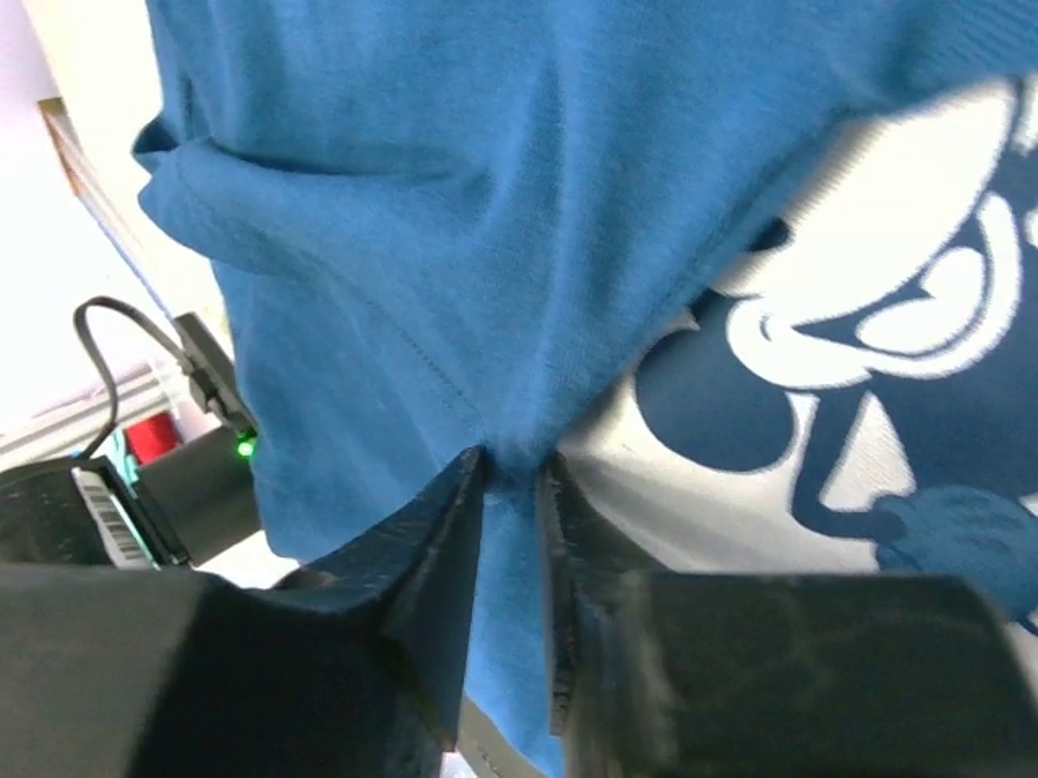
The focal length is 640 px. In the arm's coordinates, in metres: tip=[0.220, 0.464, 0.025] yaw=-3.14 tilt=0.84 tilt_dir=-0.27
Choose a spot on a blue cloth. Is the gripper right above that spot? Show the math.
Blue cloth: at (451, 203)
Spot straight below the gripper: (509, 464)
Error right in the image: about -0.013 m
Error up in the image: about 0.060 m
Image right, in the arm's axes = (cos(yaw), sin(yaw)) = (cos(-3.14), sin(-3.14)) = (-1.000, -0.002)
Image up, in the arm's axes = (-sin(yaw), cos(yaw)) = (0.002, -1.000)
Move = error right * image right + error up * image up = -0.013 * (-1.000, -0.002) + 0.060 * (0.002, -1.000) = (0.013, -0.060) m
Target = tip + move = (0.220, 0.464) + (0.013, -0.060) = (0.233, 0.404) m
Length of the move = sqrt(0.013^2 + (-0.060)^2) = 0.061 m
Lined up (within 0.02 m)? 0.061 >= 0.02, so no
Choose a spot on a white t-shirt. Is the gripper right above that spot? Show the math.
White t-shirt: at (834, 414)
Spot straight below the gripper: (509, 464)
Error right in the image: about 0.062 m
Error up in the image: about 0.052 m
Image right, in the arm's axes = (cos(yaw), sin(yaw)) = (cos(-3.14), sin(-3.14)) = (-1.000, -0.002)
Image up, in the arm's axes = (-sin(yaw), cos(yaw)) = (0.002, -1.000)
Move = error right * image right + error up * image up = 0.062 * (-1.000, -0.002) + 0.052 * (0.002, -1.000) = (-0.062, -0.052) m
Target = tip + move = (0.220, 0.464) + (-0.062, -0.052) = (0.158, 0.412) m
Length of the move = sqrt((-0.062)^2 + (-0.052)^2) = 0.081 m
Lined up (within 0.02 m)? 0.081 >= 0.02, so no
